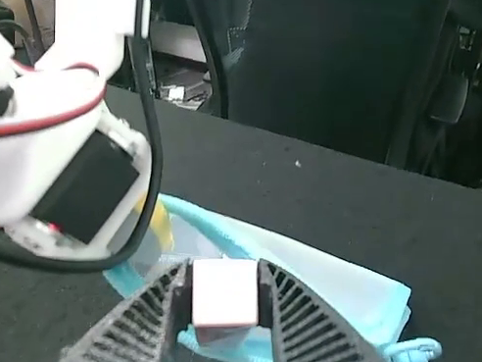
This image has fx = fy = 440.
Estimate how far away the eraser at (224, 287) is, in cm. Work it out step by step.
True span ≈ 1.9 cm
Endpoints: (224, 258), (224, 328)
Apparent span = 328 − 258 = 70 px
Depth = focal length × true span / apparent span = 440 × 1.9 / 70 = 11.9 cm
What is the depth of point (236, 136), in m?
0.515
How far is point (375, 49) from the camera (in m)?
0.668
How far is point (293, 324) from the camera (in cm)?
10.1
